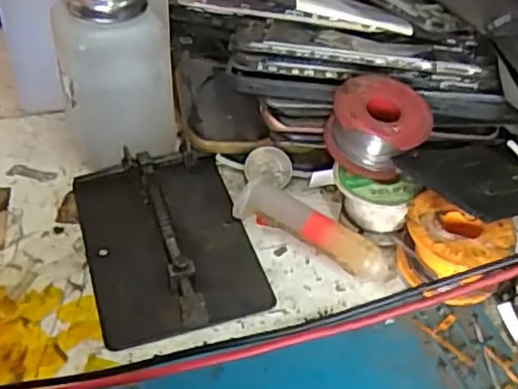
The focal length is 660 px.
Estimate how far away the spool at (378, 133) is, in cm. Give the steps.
Edge pixels: (324, 128), (432, 128)
True size ~ 5.8 cm
Size in pixels = 432 - 324 = 108 px
Distance from the camera = focal length * true size / size in pixels = 660 * 5.8 / 108 = 35.4 cm
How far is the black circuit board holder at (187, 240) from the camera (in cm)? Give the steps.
Edge pixels: (145, 154), (192, 330)
True size ~ 9.3 cm
Size in pixels = sqrt((192 - 145)**2 + (330 - 154)**2) = 182 px
Distance from the camera = focal length * true size / size in pixels = 660 * 9.3 / 182 = 33.7 cm
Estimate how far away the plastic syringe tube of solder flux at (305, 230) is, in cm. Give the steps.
Edge pixels: (235, 198), (390, 272)
True size ~ 8.9 cm
Size in pixels = sqrt((390 - 235)**2 + (272 - 198)**2) = 172 px
Distance from the camera = focal length * true size / size in pixels = 660 * 8.9 / 172 = 34.2 cm
